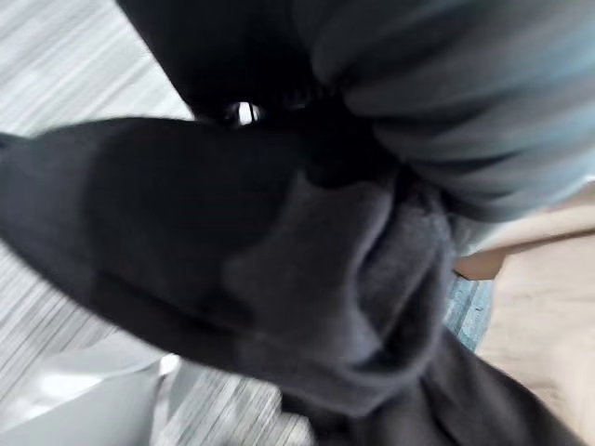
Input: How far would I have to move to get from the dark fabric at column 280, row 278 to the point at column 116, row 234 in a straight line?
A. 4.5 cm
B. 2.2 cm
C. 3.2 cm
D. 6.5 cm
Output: A. 4.5 cm
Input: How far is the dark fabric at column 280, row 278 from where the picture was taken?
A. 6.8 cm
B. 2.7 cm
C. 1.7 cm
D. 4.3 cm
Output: A. 6.8 cm
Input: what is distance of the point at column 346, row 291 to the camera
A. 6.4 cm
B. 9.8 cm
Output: A. 6.4 cm
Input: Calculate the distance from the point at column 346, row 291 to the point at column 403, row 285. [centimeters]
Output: 1.5 cm
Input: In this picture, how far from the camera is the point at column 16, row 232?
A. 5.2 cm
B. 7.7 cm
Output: B. 7.7 cm
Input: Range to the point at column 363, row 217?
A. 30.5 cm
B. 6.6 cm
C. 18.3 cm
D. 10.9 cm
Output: B. 6.6 cm
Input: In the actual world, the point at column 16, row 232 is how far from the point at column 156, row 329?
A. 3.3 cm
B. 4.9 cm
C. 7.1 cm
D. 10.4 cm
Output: B. 4.9 cm
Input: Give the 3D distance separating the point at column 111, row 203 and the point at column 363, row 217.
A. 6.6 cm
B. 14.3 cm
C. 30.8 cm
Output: A. 6.6 cm
